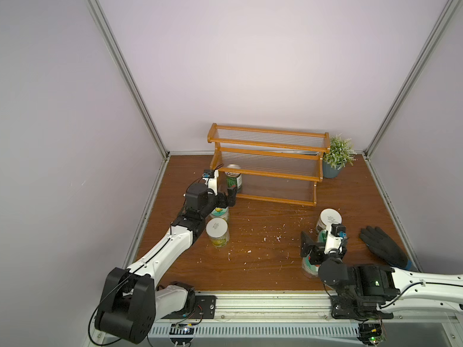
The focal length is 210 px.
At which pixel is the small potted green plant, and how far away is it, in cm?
(341, 154), 98.1 cm
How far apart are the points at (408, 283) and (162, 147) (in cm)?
119.8
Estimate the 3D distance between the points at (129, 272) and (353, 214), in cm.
90.1
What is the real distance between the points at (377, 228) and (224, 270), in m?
0.67
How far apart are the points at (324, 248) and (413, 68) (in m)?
0.83
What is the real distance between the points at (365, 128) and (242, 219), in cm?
80.3
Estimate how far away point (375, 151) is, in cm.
122.2
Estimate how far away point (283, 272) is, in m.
0.83
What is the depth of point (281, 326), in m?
0.72
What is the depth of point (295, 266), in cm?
84.6
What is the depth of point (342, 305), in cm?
74.8
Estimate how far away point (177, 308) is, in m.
0.61
